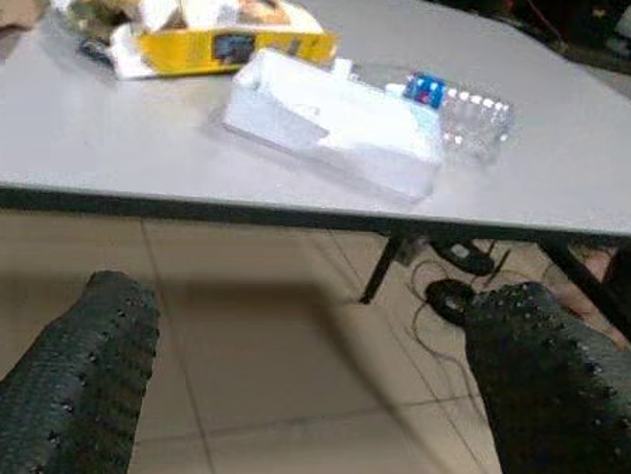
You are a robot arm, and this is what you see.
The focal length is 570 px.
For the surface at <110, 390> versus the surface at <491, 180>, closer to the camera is the surface at <110, 390>.
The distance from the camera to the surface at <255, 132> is 0.374 meters.
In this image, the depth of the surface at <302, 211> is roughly 0.326 meters.
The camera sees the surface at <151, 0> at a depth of 0.372 meters.
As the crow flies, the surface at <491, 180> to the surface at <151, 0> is 0.277 meters.
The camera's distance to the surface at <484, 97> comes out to 0.472 meters.
